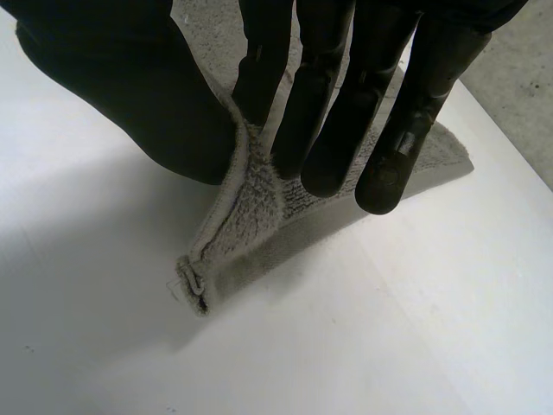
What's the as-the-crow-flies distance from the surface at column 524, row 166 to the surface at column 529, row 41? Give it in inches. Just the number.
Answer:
7.9
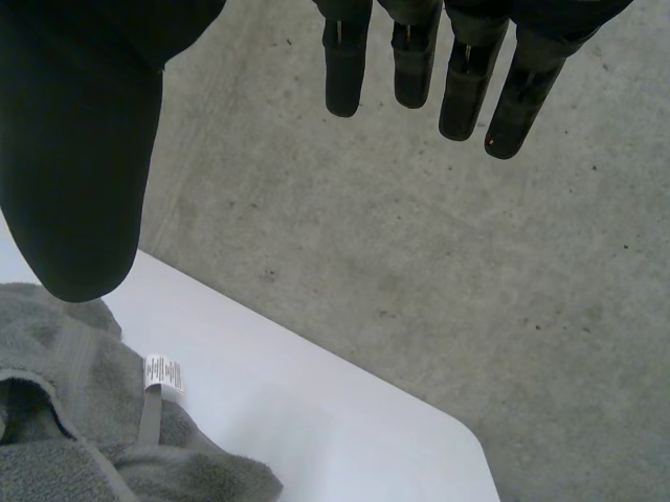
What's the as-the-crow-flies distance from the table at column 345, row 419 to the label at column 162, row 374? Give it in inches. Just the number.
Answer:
10.8
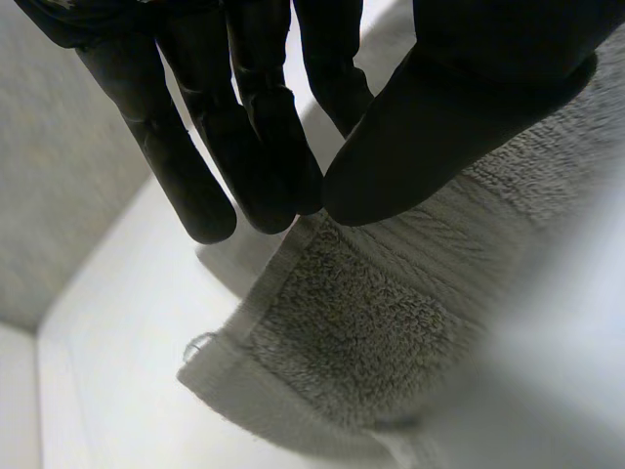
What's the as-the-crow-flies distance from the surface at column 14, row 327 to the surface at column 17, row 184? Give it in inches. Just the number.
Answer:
9.4
